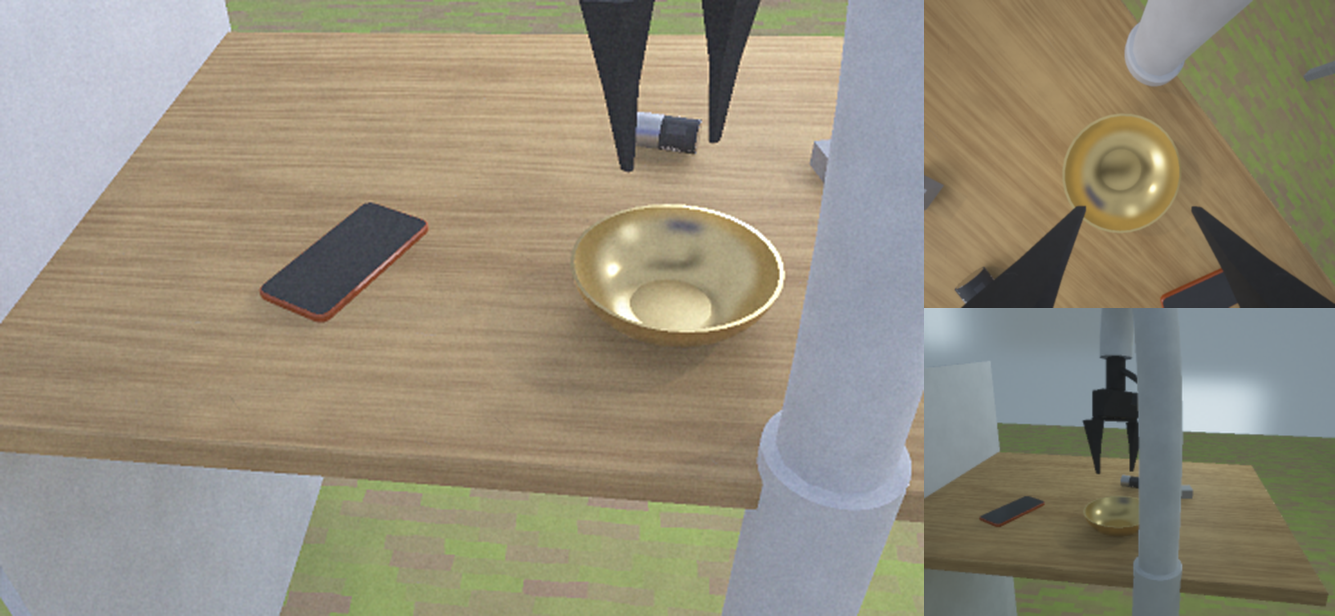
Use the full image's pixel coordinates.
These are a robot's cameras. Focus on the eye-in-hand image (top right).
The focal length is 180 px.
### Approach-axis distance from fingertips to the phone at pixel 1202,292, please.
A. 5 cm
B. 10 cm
B

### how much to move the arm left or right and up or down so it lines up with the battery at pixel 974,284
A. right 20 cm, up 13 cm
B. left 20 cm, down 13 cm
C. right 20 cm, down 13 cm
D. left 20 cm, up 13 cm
B

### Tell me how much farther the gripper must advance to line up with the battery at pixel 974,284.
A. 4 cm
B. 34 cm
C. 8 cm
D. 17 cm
A

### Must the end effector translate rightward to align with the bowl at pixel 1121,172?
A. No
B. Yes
A

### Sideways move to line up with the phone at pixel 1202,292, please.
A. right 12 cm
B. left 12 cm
A

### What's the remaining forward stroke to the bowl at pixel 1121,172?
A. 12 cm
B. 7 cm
A

